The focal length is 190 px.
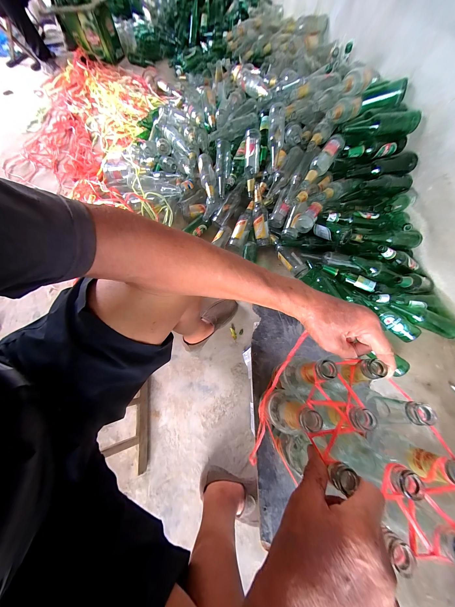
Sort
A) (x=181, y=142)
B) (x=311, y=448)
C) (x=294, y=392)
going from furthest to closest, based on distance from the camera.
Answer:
(x=181, y=142)
(x=294, y=392)
(x=311, y=448)

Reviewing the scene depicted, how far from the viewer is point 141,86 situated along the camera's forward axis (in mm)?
1751

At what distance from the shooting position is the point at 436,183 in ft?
2.499

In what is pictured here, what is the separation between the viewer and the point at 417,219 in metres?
0.844

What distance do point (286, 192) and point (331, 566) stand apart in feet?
3.385

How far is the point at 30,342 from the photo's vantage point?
0.301 meters

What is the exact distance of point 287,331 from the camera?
56.5 centimetres

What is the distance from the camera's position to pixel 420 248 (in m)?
0.840

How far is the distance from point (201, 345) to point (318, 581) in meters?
0.606

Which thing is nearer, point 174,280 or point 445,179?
point 174,280

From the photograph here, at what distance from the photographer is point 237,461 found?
0.628 meters

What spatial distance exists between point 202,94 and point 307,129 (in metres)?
0.614

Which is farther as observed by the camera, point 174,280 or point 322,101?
point 322,101

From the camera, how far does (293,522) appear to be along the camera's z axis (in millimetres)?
189

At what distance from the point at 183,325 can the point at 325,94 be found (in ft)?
3.425

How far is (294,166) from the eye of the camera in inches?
34.40

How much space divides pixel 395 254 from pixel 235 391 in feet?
2.681

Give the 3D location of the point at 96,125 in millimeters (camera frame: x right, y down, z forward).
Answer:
(-1022, -1385, 1509)

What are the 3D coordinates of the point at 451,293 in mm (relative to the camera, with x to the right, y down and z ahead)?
(914, -39, 790)

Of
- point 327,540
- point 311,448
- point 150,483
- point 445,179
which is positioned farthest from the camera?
point 445,179

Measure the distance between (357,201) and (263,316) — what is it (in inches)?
29.00

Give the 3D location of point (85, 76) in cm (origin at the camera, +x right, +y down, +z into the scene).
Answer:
(-120.7, -192.3, 164.4)

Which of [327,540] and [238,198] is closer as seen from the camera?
[327,540]
